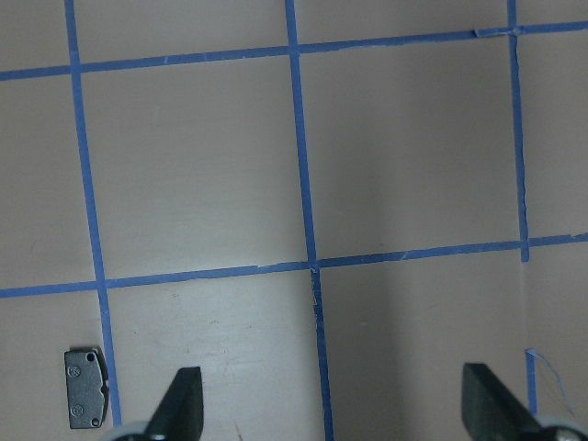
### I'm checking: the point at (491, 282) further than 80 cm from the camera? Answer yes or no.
No

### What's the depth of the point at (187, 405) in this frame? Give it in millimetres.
Around 127 mm

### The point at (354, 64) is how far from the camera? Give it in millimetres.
Around 472 mm

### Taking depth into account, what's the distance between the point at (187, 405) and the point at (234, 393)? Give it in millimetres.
Around 391 mm

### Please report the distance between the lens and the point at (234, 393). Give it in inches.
Around 19.3 in

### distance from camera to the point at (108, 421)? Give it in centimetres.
Around 48.8 cm

